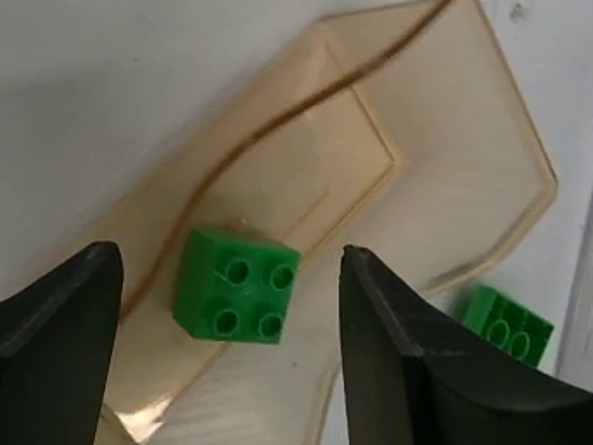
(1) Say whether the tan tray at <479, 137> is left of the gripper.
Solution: no
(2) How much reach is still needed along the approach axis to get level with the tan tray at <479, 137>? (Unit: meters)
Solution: Around 0.12 m forward.
